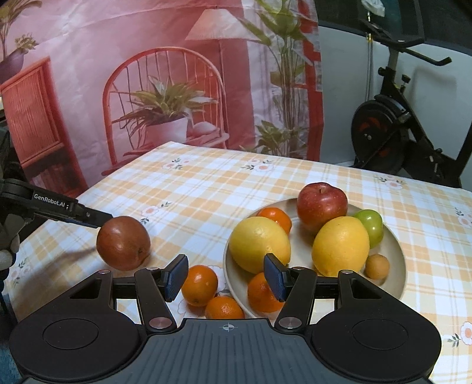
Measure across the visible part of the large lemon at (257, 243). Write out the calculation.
Actual size ≈ 5.6 cm
Endpoints: (230, 252), (287, 235)
Size in pixels = √((287 - 230)² + (252 - 235)²) = 59 px
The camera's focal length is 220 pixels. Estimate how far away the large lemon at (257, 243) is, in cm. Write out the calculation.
Depth = focal length × actual size / size in pixels = 220 × 5.6 / 59 = 20.9 cm
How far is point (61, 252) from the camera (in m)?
0.28
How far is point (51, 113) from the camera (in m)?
0.46
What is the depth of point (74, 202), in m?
0.18
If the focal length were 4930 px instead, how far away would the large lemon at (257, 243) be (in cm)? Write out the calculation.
Depth = focal length × actual size / size in pixels = 4930 × 5.6 / 59 = 467.9 cm
